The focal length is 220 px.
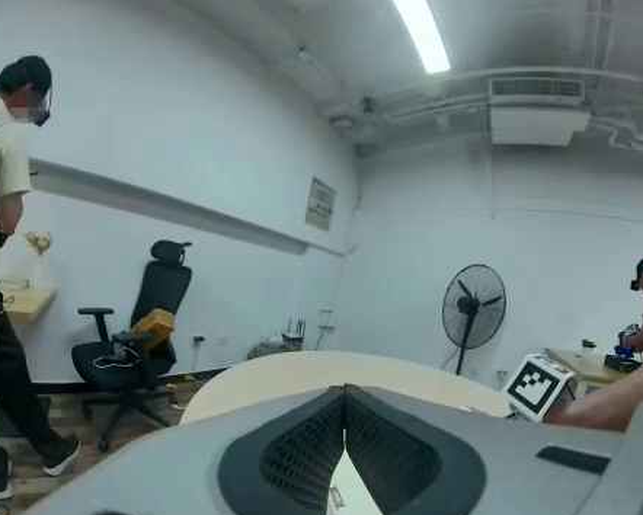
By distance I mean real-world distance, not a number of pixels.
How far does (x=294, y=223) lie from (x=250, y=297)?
34.88 inches

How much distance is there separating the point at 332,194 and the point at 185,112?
5.969ft

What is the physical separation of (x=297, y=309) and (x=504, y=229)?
250.6 cm

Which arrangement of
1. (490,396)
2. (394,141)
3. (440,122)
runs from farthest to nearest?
(394,141) → (440,122) → (490,396)

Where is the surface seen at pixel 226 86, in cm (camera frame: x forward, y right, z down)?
(157.7, -81.9, -147.3)

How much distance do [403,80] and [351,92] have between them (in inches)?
22.90

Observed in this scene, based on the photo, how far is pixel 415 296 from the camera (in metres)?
2.388

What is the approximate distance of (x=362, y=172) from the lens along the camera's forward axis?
3130 millimetres

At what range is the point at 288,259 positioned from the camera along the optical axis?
7.939 feet

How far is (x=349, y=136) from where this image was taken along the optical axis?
111.46 inches

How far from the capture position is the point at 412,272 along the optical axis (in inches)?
96.89

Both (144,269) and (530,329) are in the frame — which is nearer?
(144,269)

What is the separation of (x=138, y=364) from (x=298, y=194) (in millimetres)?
2023

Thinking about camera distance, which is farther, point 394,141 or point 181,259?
point 394,141

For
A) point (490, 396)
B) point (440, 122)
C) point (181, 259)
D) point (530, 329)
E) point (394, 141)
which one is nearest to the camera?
point (490, 396)

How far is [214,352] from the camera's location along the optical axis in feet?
5.879

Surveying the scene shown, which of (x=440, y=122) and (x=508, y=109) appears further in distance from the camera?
(x=440, y=122)

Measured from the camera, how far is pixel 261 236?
2.132 metres

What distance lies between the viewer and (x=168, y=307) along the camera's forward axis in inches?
45.84

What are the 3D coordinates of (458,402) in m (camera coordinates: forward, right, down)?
(0.571, 0.465, 0.485)

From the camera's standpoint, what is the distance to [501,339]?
1752mm

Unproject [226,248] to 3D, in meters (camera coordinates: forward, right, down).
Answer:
(1.866, -0.839, -0.091)

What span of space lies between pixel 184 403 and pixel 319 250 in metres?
2.082
